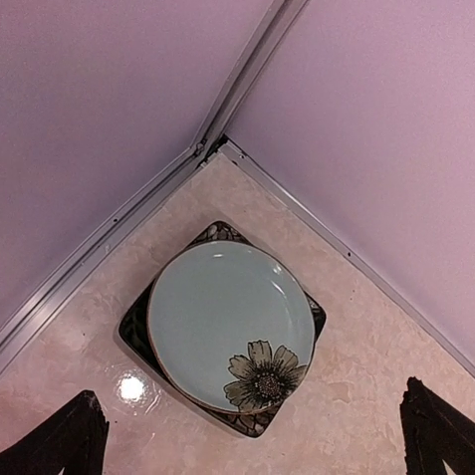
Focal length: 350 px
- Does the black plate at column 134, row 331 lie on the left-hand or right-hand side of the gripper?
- My answer: left.
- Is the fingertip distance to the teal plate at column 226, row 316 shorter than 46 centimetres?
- yes
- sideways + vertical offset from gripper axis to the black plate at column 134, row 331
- It's 11.1 centimetres left and 14.2 centimetres down in the gripper's frame.
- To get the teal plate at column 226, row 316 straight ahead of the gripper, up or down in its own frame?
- For pointing at the teal plate at column 226, row 316, the required vertical shift in the gripper's own frame is down.
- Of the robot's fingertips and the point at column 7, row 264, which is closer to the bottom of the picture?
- The robot's fingertips are nearer the bottom of the picture than the point at column 7, row 264.
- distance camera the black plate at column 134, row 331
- Around 32.9 centimetres.
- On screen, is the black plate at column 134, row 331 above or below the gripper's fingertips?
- The black plate at column 134, row 331 appears above the gripper's fingertips in the shot.
